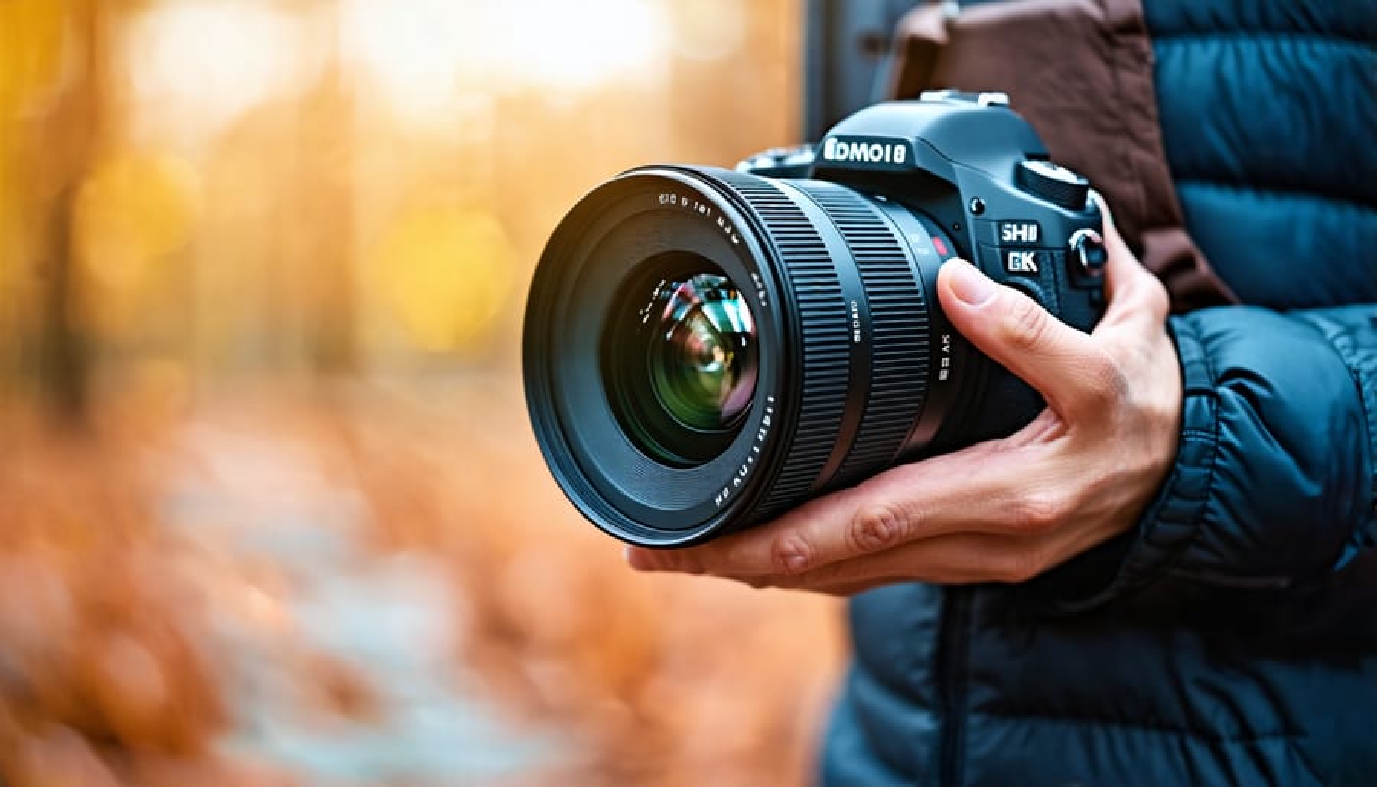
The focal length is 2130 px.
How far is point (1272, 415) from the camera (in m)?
0.523
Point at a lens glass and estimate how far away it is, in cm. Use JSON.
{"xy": [681, 359], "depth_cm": 53.8}
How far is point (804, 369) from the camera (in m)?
0.486
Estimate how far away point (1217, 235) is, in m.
0.571
